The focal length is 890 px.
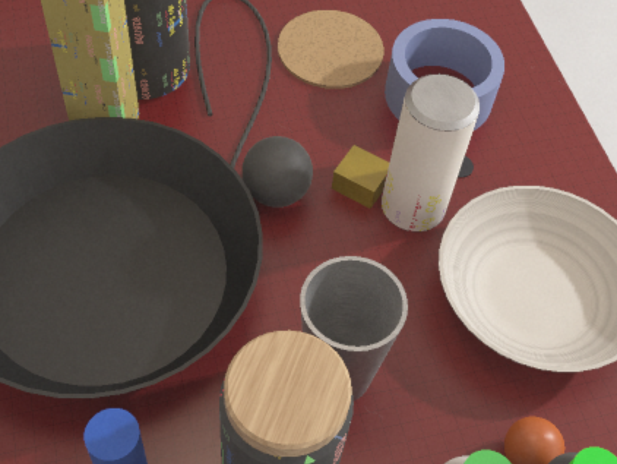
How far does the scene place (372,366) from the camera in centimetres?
57.8

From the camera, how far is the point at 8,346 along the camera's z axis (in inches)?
25.13

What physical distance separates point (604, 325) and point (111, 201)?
0.394 meters

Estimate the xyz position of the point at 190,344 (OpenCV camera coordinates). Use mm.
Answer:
(-86, 82, 649)

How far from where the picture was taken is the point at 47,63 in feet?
2.615

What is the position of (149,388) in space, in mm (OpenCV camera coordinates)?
(-112, 111, 632)

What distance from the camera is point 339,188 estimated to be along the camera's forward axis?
0.733 metres

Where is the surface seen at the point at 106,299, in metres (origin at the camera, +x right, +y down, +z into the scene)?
(-0.151, 0.050, 0.664)

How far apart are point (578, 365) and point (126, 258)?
343mm

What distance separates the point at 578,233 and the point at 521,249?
47 millimetres

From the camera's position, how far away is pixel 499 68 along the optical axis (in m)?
0.764

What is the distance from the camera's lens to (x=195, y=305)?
2.187 ft

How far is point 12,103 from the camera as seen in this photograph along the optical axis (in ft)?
2.522

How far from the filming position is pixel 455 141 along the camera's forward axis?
62.5cm

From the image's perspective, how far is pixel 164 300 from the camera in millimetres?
667
